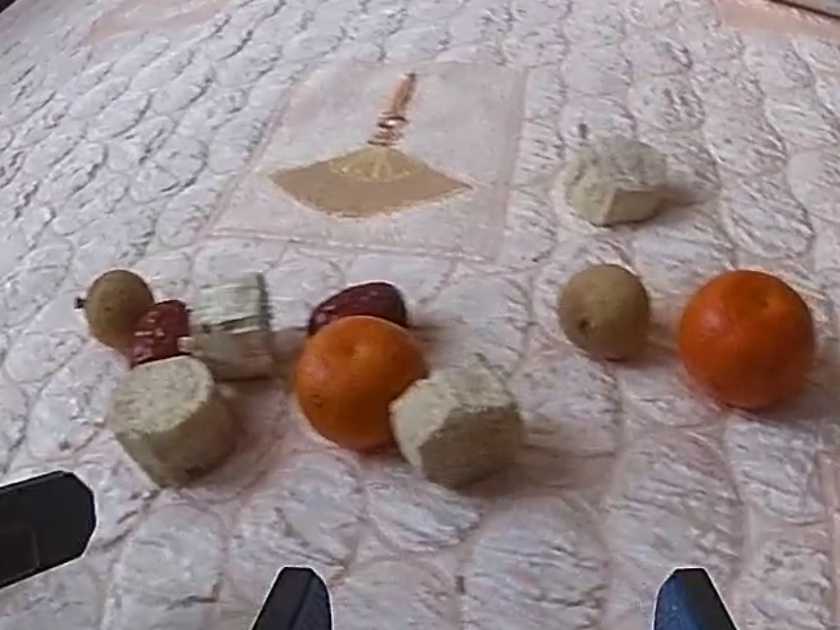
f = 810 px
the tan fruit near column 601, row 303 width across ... 2 centimetres
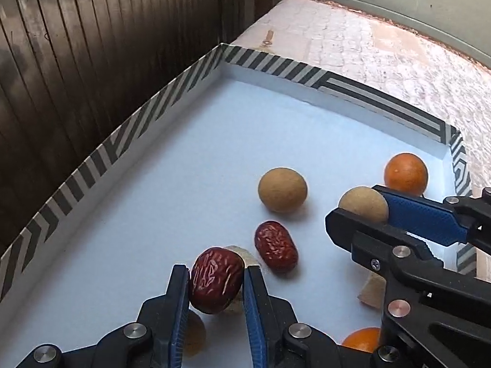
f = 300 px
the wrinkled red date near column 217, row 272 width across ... 2 centimetres
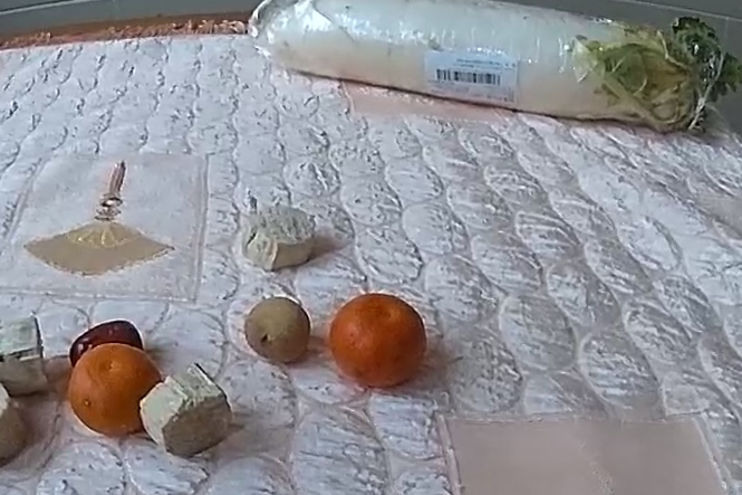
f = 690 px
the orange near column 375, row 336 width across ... 3 centimetres
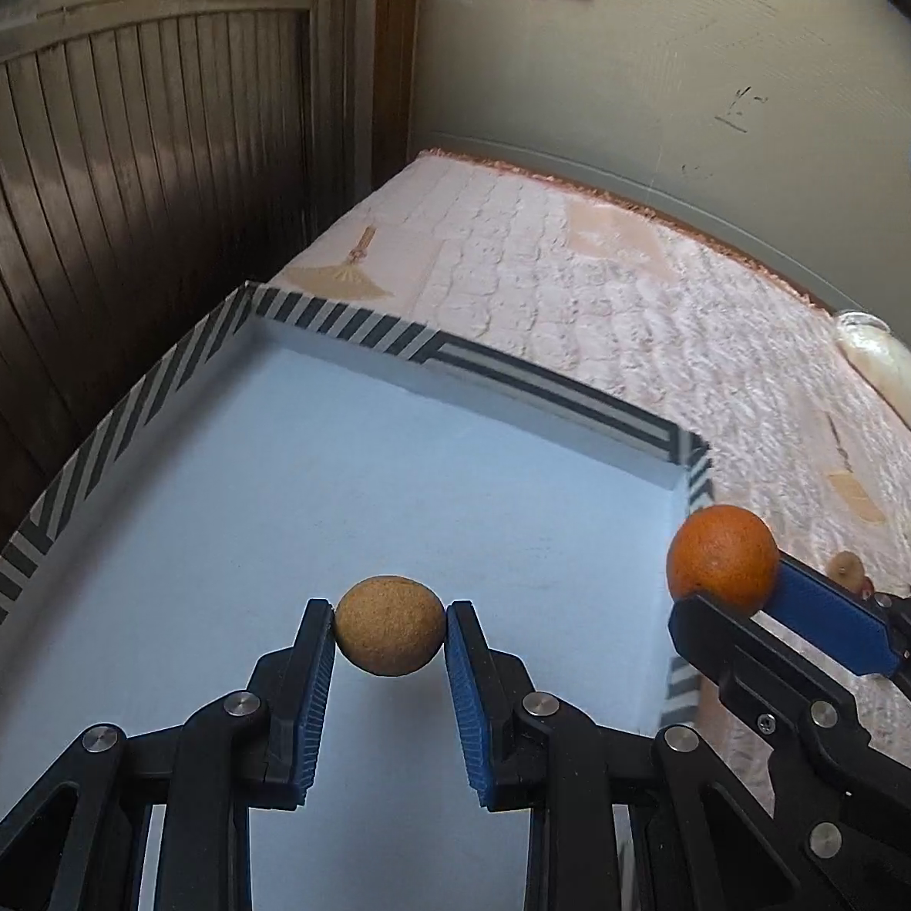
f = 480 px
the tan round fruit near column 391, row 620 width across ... 3 centimetres
